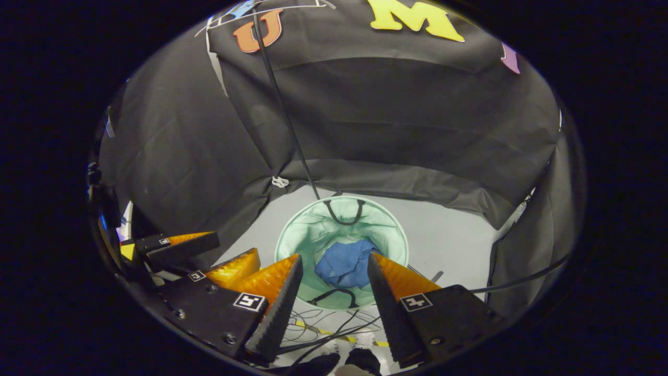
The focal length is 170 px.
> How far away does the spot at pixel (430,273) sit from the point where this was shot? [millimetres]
Roughly 568 millimetres from the viewpoint.
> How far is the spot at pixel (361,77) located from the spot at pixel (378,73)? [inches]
Around 2.5 inches.
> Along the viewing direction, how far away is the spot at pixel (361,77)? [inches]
I'd say 18.5 inches.
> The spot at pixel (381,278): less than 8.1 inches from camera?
yes
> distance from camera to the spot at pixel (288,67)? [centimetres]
I'd say 47.8 centimetres.
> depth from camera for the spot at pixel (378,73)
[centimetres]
Maybe 44.3 centimetres.
